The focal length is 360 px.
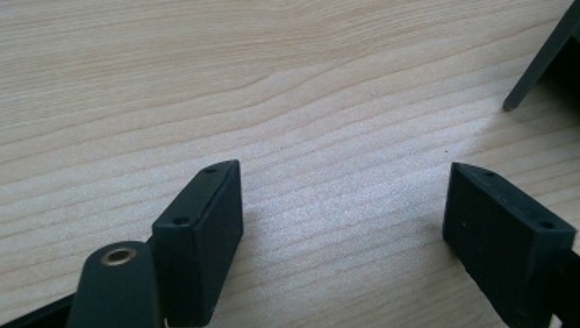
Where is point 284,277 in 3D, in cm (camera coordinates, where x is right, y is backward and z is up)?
(-0.1, -10.1, -3.2)

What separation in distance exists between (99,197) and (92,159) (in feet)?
0.05

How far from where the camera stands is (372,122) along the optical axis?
127 mm

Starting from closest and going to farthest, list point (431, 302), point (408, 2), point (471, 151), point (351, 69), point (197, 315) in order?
1. point (197, 315)
2. point (431, 302)
3. point (471, 151)
4. point (351, 69)
5. point (408, 2)

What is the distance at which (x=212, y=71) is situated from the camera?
14.2 cm

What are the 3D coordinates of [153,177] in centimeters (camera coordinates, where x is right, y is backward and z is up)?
(-4.4, -11.8, -0.5)

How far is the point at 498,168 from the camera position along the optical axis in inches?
4.55

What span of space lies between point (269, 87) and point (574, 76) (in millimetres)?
122

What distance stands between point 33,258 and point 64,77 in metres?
0.07

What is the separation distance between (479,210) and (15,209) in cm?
13.2

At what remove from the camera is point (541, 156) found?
0.12 metres

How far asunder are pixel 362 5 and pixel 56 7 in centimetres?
13.8

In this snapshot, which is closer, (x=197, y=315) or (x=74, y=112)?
(x=197, y=315)

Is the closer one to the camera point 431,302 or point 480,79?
point 431,302

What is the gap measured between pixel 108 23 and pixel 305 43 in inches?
3.39

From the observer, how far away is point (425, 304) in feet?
0.31

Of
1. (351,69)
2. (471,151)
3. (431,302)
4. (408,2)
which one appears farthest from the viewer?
(408,2)

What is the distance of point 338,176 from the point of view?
116 mm

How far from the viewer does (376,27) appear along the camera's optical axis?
153 millimetres

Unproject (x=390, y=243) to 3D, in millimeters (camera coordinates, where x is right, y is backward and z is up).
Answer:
(30, -104, -24)

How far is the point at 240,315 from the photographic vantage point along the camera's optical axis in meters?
0.10

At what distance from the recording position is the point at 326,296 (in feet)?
0.32

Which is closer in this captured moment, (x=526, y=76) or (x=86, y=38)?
(x=526, y=76)
